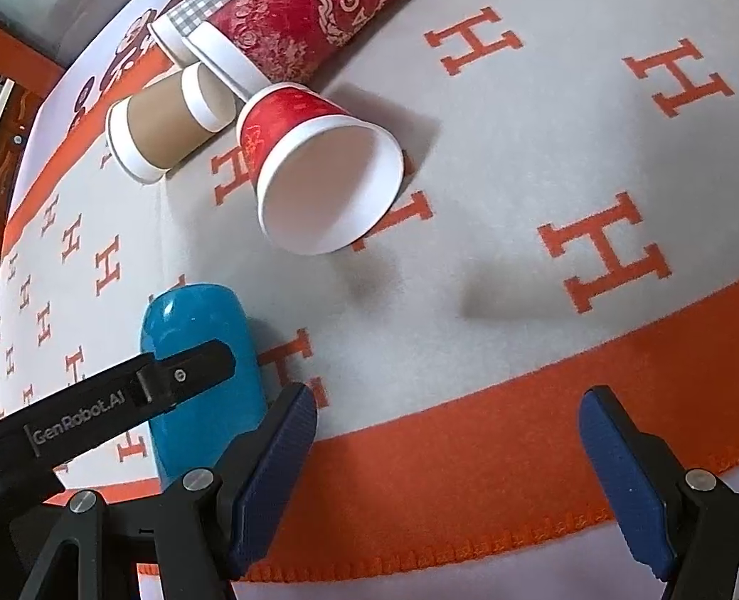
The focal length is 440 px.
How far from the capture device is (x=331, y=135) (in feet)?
0.597

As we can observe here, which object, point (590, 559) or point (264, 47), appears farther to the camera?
point (264, 47)

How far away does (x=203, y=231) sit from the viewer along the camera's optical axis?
302 mm

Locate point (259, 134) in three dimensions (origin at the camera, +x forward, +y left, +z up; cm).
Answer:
(20.3, 5.7, 8.1)

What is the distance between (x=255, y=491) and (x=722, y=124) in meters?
0.250

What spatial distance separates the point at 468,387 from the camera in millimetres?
198

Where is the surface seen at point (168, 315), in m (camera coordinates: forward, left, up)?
(0.218, 0.109, -0.009)

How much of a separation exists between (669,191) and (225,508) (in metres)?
0.213

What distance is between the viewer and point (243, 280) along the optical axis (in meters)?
0.274

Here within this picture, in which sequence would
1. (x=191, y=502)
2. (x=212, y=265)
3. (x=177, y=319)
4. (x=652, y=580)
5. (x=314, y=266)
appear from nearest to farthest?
(x=191, y=502) < (x=652, y=580) < (x=177, y=319) < (x=314, y=266) < (x=212, y=265)

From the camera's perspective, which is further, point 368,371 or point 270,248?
point 270,248

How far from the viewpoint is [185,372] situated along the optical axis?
17.7cm

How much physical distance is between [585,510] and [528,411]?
0.055m

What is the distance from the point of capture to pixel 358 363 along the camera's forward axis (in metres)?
0.226

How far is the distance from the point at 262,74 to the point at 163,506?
0.231m

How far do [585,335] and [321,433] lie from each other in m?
0.144

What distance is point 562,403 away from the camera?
0.176 metres

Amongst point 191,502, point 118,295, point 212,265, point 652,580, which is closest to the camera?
point 191,502

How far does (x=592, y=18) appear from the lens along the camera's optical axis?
19.6 cm

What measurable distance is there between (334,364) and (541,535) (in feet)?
0.446

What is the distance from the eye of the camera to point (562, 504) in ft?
0.549

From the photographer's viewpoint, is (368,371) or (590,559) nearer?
(590,559)

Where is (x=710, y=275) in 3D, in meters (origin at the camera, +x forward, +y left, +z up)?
(0.152, -0.151, 0.010)
